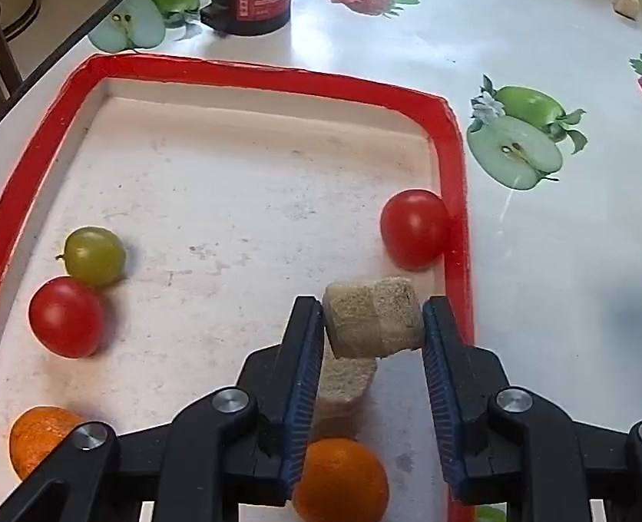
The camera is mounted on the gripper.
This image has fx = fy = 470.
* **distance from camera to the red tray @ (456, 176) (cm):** 21.0
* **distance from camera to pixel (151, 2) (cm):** 28.0
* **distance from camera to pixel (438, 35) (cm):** 30.4
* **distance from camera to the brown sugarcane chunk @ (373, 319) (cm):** 11.3
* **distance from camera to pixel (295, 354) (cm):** 10.1
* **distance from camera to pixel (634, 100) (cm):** 28.8
